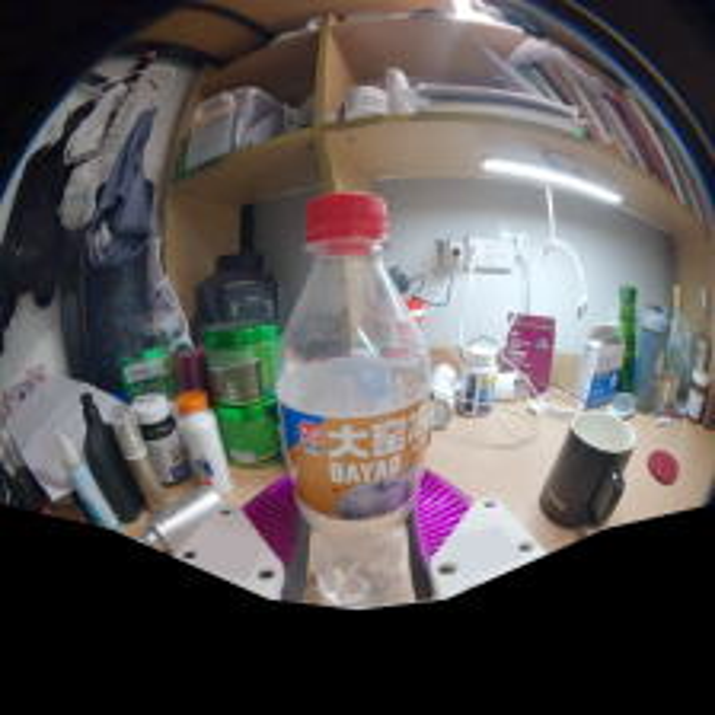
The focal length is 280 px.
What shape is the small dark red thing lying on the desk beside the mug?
It is a flat, round disc.
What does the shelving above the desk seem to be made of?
Wood or wood-like board
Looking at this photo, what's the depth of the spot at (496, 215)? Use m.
0.592
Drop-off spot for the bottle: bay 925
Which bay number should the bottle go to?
The bottle should go to bay 925.
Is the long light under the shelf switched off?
No, the light is glowing.
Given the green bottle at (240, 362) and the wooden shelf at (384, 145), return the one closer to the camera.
green bottle
